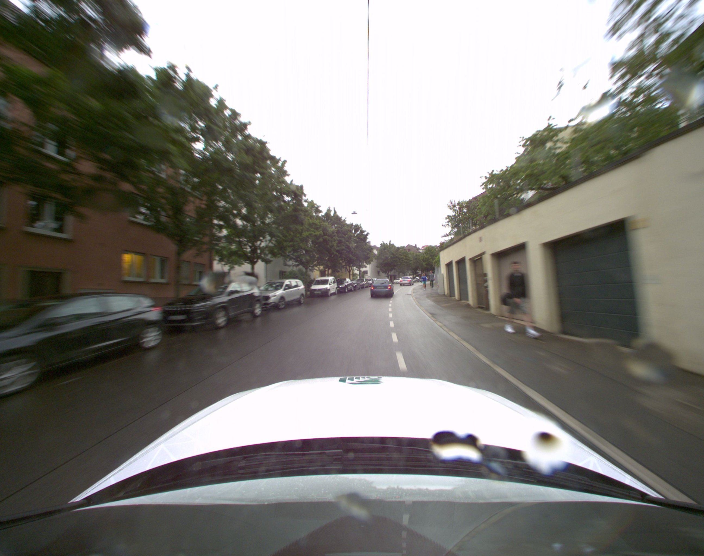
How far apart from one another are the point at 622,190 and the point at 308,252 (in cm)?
2296

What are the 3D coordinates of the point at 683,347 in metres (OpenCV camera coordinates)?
(4.49, 0.97, 3.62)

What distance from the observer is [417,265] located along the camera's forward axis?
255 ft

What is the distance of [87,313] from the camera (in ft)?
18.0

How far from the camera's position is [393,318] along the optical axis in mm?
9892

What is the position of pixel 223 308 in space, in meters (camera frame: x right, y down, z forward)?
(-4.64, 1.09, 9.13)

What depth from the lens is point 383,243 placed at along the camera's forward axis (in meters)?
66.5

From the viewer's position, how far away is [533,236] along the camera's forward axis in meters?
7.01

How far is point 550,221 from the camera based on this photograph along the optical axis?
20.7 ft

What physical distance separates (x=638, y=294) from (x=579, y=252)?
1721 mm

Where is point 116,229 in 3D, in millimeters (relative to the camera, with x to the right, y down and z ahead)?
(-10916, -2116, 11962)

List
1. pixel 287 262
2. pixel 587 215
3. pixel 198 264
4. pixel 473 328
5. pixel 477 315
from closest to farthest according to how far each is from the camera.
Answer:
1. pixel 587 215
2. pixel 473 328
3. pixel 477 315
4. pixel 198 264
5. pixel 287 262

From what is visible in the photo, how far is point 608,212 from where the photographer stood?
4738 millimetres

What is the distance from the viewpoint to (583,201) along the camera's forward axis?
5.27m

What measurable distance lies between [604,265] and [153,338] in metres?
10.0

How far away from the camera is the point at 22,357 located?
4020 mm

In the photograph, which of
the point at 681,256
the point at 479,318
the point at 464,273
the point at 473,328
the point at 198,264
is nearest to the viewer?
the point at 681,256

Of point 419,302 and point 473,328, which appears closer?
point 473,328

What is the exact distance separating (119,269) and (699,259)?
57.5 feet

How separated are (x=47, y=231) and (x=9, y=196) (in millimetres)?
1374

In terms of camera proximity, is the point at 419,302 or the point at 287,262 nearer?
the point at 419,302

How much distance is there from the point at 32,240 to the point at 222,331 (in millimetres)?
7278

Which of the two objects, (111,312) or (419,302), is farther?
(419,302)
